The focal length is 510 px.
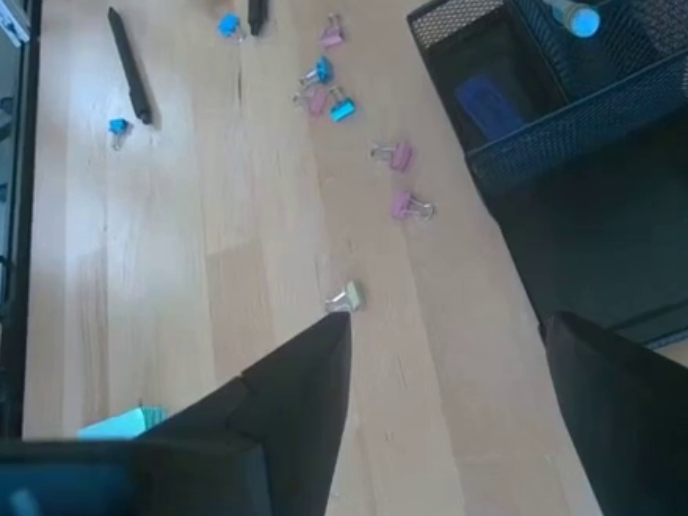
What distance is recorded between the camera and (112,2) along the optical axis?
495mm

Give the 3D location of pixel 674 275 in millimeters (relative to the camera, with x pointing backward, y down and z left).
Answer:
(-209, 8, -146)

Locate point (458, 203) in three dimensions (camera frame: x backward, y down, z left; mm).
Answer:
(-273, -30, -63)

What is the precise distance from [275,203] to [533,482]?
22.2cm

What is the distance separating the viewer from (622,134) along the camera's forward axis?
0.227 m

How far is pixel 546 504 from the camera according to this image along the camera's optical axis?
212 millimetres

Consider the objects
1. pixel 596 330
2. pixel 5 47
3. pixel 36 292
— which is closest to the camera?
pixel 596 330

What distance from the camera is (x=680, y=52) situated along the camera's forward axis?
18.6 cm

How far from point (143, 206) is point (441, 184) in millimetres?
237

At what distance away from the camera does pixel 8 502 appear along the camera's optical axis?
37 millimetres

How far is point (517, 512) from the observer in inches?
8.55

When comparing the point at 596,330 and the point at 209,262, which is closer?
the point at 596,330

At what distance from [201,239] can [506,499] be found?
0.253 m

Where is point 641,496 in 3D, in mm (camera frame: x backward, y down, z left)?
(-68, 34, -43)

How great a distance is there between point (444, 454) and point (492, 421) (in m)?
0.029

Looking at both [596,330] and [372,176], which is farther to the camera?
[372,176]

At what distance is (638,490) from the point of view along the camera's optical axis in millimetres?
68

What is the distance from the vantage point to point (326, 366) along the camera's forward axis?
0.087 metres

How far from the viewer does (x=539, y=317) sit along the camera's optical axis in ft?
0.761

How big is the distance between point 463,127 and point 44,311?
35.8 cm

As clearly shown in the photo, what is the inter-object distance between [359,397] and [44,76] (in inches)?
18.11

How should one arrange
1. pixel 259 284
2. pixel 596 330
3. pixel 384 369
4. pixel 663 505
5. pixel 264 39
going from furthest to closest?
pixel 264 39 → pixel 259 284 → pixel 384 369 → pixel 596 330 → pixel 663 505

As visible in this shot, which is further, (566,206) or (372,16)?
(372,16)
